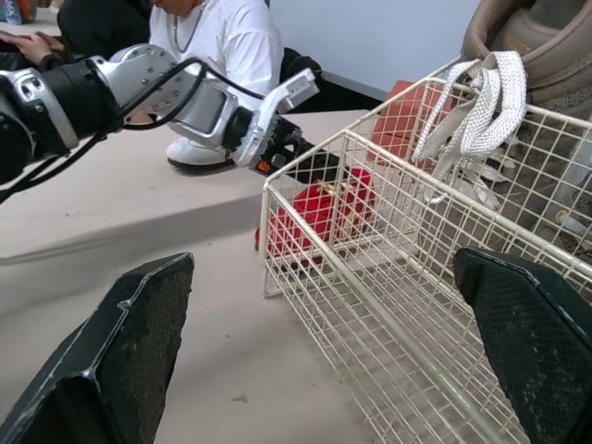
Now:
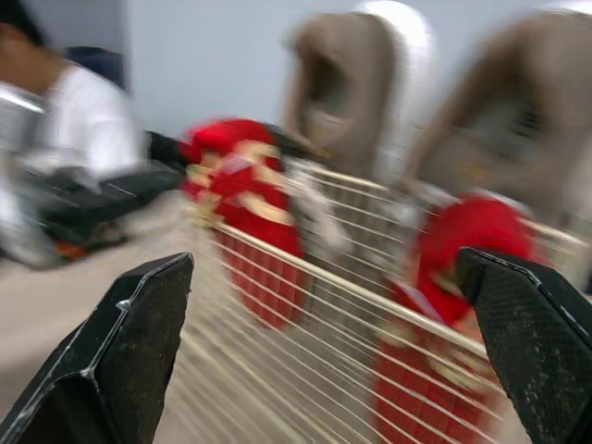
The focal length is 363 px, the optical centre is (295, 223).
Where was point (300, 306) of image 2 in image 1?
hidden
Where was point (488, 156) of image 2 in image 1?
out of view
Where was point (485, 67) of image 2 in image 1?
out of view
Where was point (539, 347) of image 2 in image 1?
on the gripper
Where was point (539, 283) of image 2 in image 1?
on the gripper
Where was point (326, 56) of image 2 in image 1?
out of view
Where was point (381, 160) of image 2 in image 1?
out of view
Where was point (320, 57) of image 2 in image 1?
out of view
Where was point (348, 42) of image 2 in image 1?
out of view
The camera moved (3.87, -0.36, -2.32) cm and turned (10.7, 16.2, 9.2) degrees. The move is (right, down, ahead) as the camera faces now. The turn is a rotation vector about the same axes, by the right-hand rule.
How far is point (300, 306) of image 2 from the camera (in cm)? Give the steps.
Match in image 1: hidden, so can't triangulate
Depth by eye ≈ 26.5 cm
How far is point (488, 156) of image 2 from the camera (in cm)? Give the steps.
Match in image 1: out of view, so can't triangulate
Depth by eye ≈ 21.7 cm
